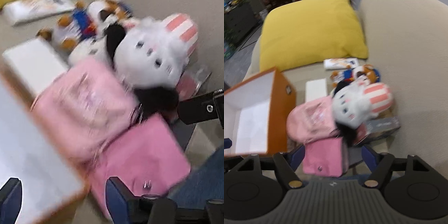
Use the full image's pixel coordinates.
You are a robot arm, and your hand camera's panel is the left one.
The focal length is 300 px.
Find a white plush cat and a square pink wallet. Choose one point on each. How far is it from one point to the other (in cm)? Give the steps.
White plush cat: pixel (152, 53), depth ≈ 28.0 cm
Square pink wallet: pixel (140, 162), depth ≈ 30.2 cm
Difference across the image ≈ 11.0 cm
Depth difference = 30.2 − 28.0 = 2.2 cm
Straight-line distance = √(difference across the image² + depth difference²) = √(11.0² + 2.2²) = 11.2 cm
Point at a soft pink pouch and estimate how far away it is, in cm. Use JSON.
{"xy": [84, 106], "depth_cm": 29.0}
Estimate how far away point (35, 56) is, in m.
0.352
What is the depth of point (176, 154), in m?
0.300
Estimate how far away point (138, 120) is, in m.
0.308
